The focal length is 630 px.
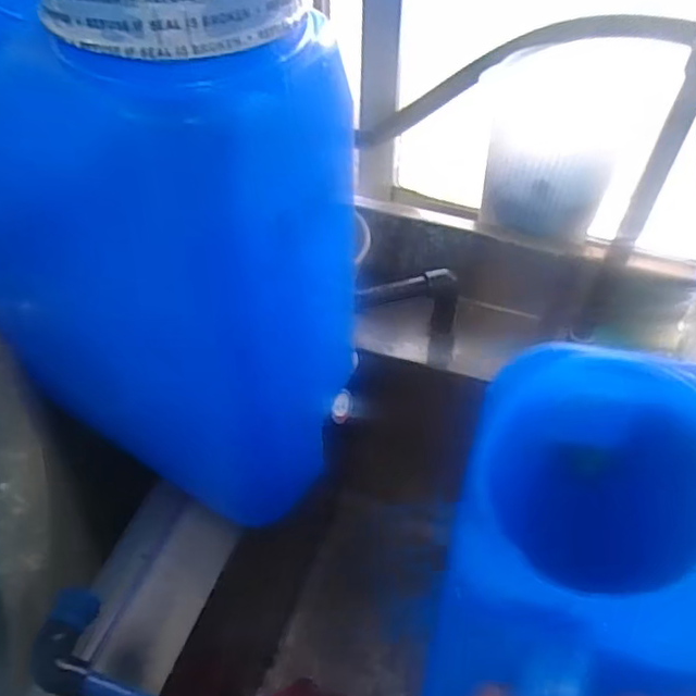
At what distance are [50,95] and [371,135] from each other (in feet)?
1.743

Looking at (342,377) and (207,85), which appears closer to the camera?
(207,85)

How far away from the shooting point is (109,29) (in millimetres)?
281

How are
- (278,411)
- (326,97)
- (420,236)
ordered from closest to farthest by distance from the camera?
(326,97) < (278,411) < (420,236)

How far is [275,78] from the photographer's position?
0.311 metres

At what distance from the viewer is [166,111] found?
0.303 metres

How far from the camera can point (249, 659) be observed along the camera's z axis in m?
0.766

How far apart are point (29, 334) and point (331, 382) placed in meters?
0.248

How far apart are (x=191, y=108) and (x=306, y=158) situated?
0.069 m

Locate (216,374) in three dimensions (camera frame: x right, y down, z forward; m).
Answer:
(-0.083, 0.019, 0.407)

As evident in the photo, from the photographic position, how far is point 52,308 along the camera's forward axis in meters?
0.474

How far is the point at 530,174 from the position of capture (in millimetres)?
652

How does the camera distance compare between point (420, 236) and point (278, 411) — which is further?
point (420, 236)

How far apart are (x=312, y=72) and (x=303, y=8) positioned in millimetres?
27

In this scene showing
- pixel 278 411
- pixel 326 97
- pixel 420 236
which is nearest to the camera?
pixel 326 97

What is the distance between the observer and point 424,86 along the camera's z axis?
2.471 feet

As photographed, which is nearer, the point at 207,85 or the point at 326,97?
the point at 207,85

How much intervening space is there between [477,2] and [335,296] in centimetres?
43.3

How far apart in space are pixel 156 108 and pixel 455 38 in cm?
51.7

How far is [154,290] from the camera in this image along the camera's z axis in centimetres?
38.6

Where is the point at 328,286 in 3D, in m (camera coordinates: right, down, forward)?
(-0.012, -0.039, 0.426)

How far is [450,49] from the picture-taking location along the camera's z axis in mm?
728

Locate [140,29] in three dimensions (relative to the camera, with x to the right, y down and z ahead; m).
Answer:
(-0.084, -0.128, 0.277)
